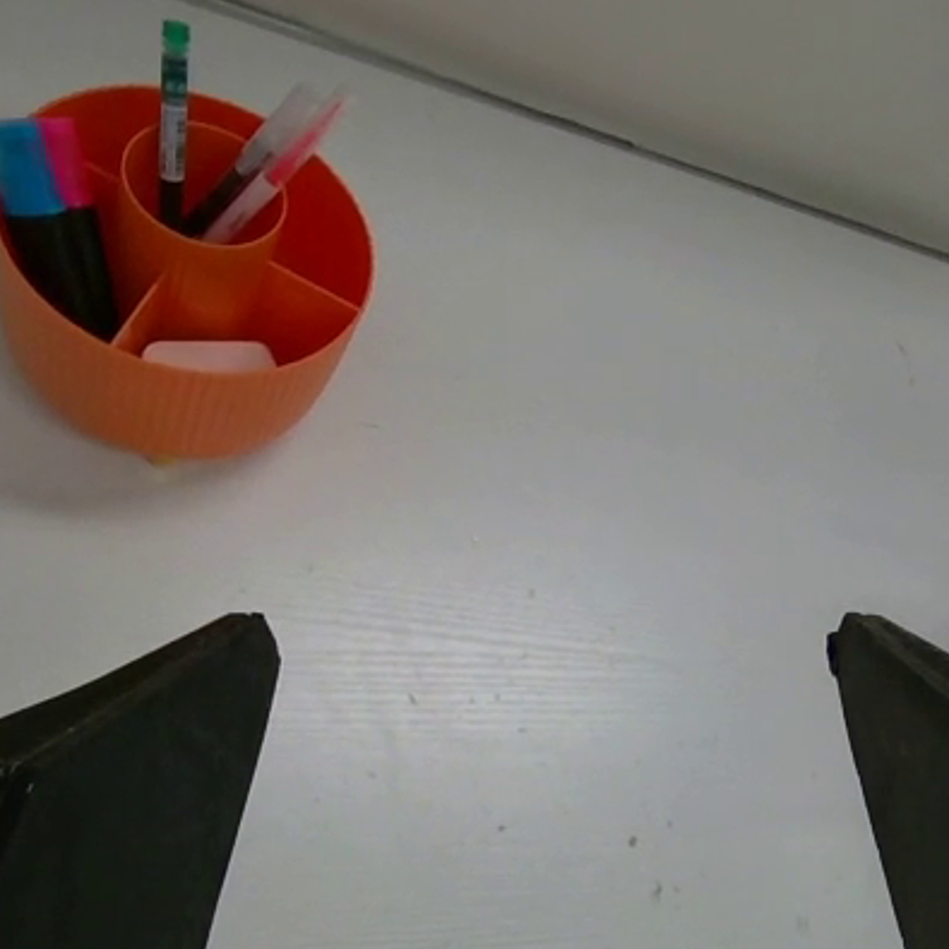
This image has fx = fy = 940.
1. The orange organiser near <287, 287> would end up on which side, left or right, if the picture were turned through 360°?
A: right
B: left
B: left
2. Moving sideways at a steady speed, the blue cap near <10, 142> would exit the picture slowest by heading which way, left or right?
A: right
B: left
A: right
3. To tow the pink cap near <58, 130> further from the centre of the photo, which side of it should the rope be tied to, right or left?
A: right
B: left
B: left
